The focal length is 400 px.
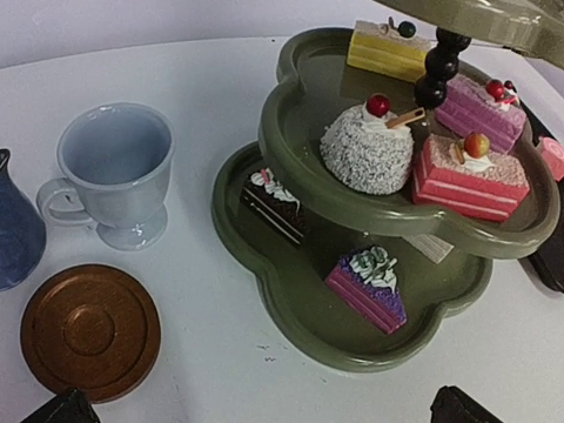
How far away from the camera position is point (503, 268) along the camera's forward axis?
384mm

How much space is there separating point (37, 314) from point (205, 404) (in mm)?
145

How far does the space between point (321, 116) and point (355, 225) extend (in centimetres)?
9.0

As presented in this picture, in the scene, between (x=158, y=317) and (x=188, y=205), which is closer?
(x=158, y=317)

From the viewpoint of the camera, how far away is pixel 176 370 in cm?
26.9

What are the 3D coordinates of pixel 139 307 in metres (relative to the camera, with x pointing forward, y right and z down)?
(0.283, -0.107, 0.073)

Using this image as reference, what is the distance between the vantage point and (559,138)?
58.8 cm

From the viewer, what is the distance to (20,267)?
27.3 cm

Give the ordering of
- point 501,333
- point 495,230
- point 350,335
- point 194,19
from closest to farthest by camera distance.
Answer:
point 495,230 < point 350,335 < point 501,333 < point 194,19

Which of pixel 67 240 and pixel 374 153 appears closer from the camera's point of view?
pixel 374 153

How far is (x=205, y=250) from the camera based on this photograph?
335 millimetres

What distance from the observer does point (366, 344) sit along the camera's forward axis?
0.988 feet

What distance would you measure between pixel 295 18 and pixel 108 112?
1.357ft

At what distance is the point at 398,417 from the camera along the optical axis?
10.85 inches

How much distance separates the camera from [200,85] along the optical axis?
1.528 ft

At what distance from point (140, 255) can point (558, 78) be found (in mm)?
930

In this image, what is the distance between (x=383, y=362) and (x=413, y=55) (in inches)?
9.47

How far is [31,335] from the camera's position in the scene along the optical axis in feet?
0.810

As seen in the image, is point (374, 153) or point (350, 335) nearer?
point (374, 153)

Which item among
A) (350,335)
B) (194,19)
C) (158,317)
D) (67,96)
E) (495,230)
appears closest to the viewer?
(495,230)

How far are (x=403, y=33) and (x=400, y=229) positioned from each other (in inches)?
6.91

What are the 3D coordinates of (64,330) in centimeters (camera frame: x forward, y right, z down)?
(25.9, -16.2, 9.0)

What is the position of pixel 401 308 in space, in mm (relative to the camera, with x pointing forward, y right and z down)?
(297, 94, 76)
